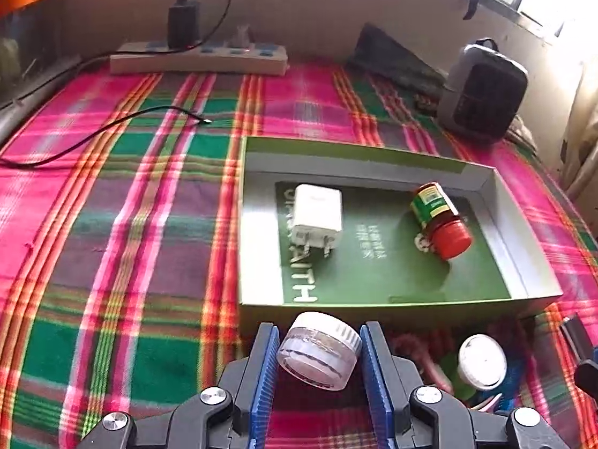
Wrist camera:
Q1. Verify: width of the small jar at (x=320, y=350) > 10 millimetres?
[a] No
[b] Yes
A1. b

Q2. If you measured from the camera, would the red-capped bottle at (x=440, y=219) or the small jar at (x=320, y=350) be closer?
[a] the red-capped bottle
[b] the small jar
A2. b

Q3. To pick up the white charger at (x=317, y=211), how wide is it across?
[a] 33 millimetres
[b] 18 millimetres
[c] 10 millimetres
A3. a

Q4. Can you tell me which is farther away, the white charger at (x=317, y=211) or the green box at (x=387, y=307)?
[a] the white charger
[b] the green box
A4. a

